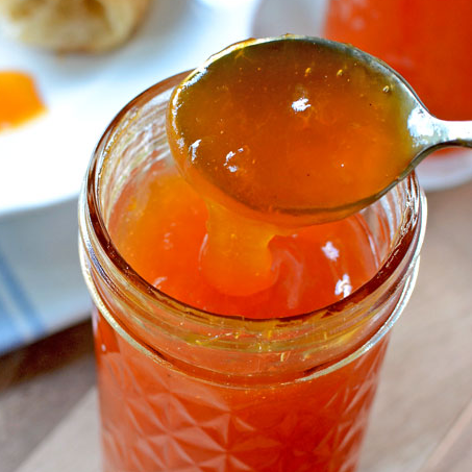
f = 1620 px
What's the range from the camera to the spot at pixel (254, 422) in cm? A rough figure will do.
About 36 centimetres.

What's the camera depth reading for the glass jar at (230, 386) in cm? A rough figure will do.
Looks like 34 centimetres.

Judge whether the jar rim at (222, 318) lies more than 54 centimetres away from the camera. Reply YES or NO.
NO

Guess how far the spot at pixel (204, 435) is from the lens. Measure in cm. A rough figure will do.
37 centimetres.

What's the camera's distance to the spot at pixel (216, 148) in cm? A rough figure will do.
It's roughly 33 centimetres from the lens.

